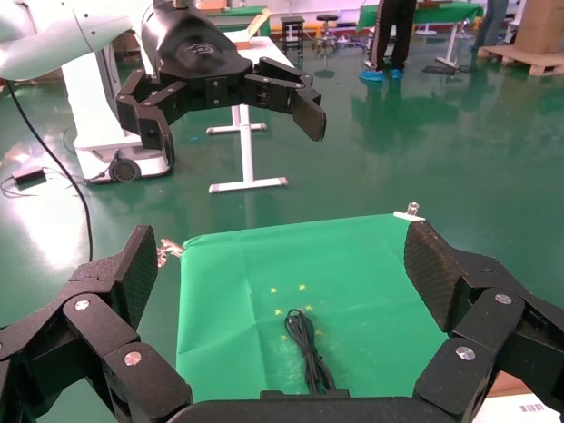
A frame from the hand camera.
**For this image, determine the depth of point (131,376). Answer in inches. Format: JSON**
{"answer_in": 3.0}

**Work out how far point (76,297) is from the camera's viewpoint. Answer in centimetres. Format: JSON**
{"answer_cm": 9.9}

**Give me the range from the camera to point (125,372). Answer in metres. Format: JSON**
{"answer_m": 0.076}

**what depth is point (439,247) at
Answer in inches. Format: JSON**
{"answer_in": 5.1}

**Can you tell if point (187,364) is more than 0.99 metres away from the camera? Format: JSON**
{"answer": false}

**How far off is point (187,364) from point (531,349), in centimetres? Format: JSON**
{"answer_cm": 61.7}

